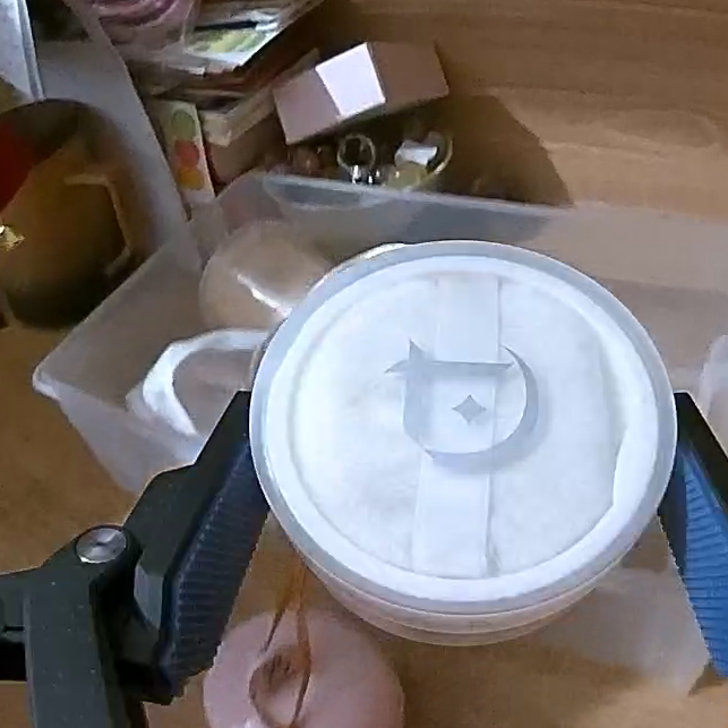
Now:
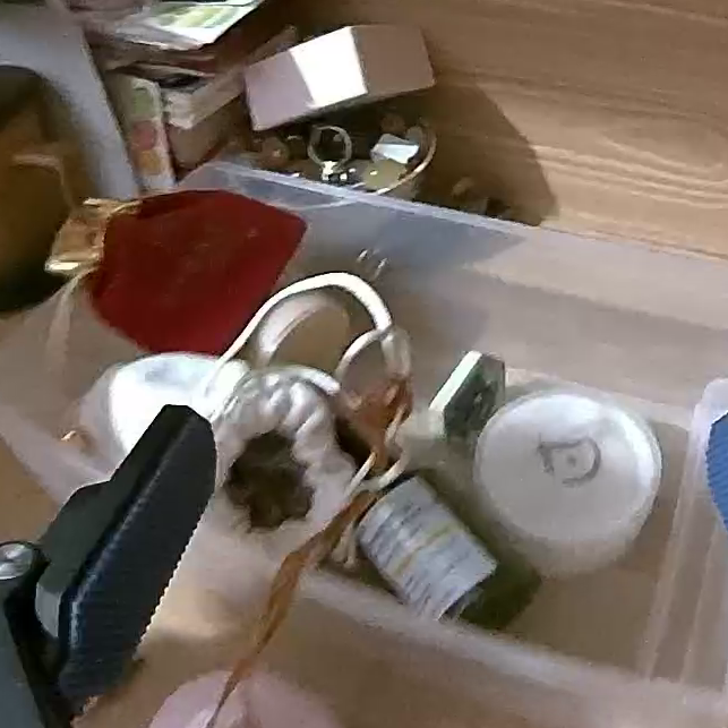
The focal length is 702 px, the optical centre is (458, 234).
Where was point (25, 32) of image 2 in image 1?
[70, 66]
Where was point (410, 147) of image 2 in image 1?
[429, 150]
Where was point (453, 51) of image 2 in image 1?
[463, 62]
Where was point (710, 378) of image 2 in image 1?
[714, 337]
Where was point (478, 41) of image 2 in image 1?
[485, 50]
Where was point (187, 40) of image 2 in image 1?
[221, 63]
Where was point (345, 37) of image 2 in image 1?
[363, 55]
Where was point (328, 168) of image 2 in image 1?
[356, 173]
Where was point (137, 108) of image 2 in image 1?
[178, 129]
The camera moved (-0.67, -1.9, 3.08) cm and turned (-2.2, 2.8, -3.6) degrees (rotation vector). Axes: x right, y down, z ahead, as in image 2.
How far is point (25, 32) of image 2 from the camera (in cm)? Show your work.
In image 1: (70, 66)
Lens distortion: too large to triangulate
Estimated depth ≈ 30.2 cm
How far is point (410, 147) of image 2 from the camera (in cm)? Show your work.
In image 1: (429, 150)
Lens distortion: small
Without the rotation = (429, 150) rotated by (2.2, -2.8, 3.6) degrees = (401, 119)
Disparity in y = 119 − 147 = -28 px
Pixels from centre = 119 − 234 = -115 px
Depth = (focal length × move down − pixels from centre × move ahead) ÷ disparity = (702 × (-1.9) − (-115) × 3.08) ÷ (-28) = (-1333.8 − (-354.2)) ÷ (-28) = -979.6 ÷ (-28) = 35.0 cm
